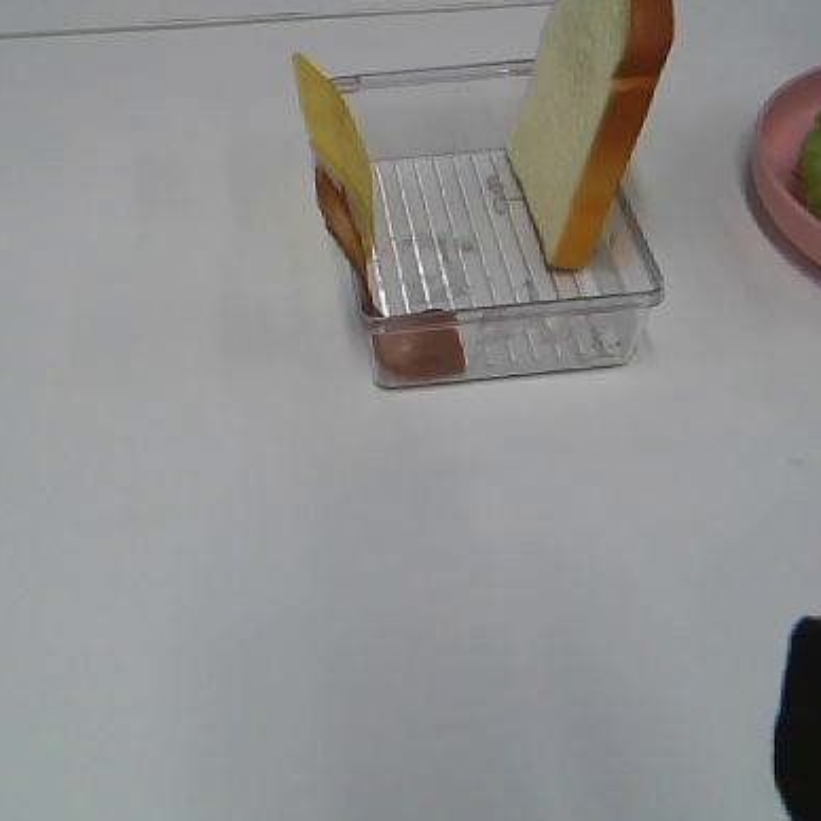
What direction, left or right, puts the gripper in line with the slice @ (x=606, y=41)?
right
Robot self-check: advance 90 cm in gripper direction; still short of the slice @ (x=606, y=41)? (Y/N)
N
